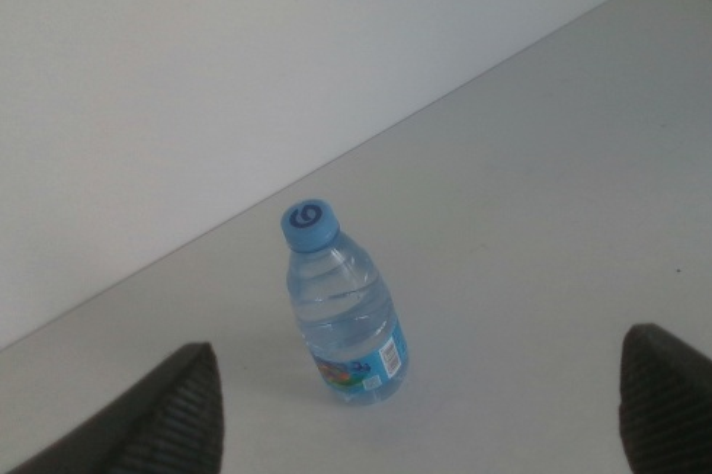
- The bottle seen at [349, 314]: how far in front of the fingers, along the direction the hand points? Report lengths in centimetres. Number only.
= 26.5
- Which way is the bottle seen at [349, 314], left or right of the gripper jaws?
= left
